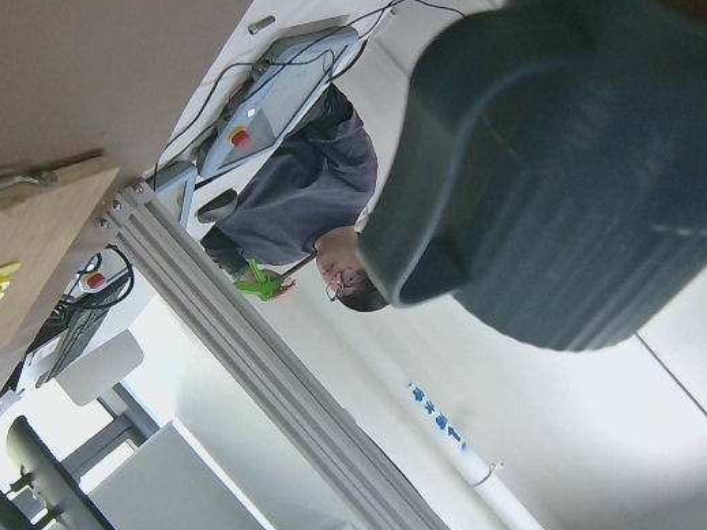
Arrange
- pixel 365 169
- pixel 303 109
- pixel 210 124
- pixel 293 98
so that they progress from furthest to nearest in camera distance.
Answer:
pixel 365 169 > pixel 303 109 > pixel 293 98 > pixel 210 124

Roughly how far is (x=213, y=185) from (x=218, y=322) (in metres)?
0.724

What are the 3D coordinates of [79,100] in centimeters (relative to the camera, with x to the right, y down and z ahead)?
(-18.3, -11.0, 42.4)

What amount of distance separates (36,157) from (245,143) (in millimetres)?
648

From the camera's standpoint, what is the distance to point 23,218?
18.54 inches

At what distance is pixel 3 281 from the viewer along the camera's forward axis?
0.522 meters

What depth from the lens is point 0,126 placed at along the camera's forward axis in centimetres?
38.3

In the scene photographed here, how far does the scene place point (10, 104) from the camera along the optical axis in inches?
14.63

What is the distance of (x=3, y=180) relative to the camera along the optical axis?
16.81 inches

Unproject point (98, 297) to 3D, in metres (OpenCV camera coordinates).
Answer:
(-0.509, 0.065, 1.279)

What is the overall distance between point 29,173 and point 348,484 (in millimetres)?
391

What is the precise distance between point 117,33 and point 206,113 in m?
0.540

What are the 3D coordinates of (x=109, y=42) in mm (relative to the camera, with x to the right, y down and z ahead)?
(-151, -137, 392)

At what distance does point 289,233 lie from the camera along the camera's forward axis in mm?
1782

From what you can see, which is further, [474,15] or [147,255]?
[147,255]

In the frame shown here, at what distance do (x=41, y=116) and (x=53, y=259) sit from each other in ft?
0.731

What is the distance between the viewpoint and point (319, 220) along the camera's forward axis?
69.55 inches

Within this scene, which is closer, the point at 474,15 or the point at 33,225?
the point at 474,15

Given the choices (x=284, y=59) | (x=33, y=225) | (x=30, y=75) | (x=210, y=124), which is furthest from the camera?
(x=210, y=124)

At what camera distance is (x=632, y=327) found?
229mm

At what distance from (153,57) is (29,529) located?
1111 millimetres

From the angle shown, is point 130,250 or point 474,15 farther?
point 130,250

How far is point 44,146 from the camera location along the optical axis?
443 millimetres
